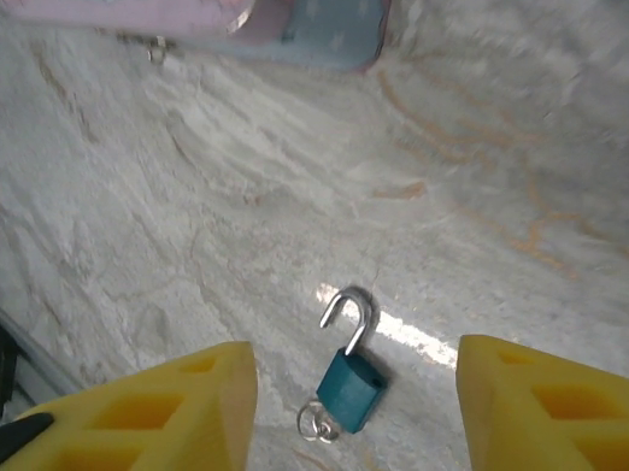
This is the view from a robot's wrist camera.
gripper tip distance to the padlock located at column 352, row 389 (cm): 11
